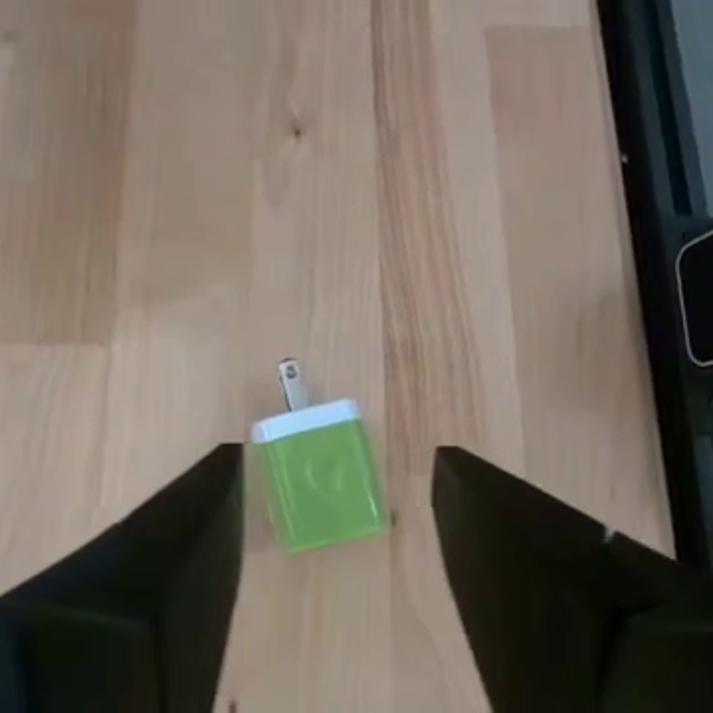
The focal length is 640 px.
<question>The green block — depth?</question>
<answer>17.6 cm</answer>
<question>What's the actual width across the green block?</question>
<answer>3.0 cm</answer>
